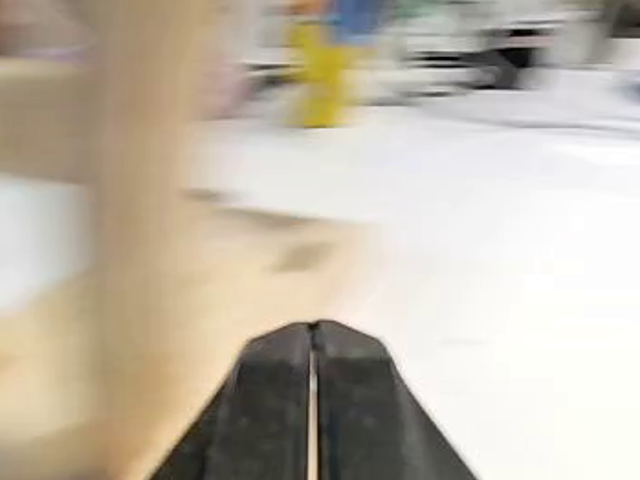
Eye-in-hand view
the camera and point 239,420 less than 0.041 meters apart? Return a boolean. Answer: False
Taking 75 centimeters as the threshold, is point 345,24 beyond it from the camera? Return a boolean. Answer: False
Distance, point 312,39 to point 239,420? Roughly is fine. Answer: 56 centimeters
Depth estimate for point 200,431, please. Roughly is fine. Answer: 7 centimeters
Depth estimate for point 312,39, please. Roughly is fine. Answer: 58 centimeters
